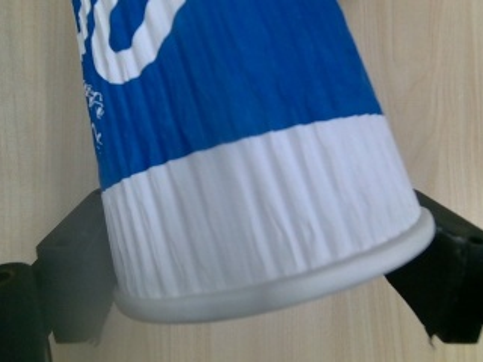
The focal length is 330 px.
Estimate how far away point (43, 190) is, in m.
0.17
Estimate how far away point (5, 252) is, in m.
0.17
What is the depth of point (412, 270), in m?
0.08
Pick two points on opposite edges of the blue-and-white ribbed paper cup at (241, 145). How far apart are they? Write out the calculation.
True size ≈ 5.4 cm
Edges: (100, 166), (387, 125)
Size in the image = √((387 − 100)² + (166 − 125)²) = 290 px
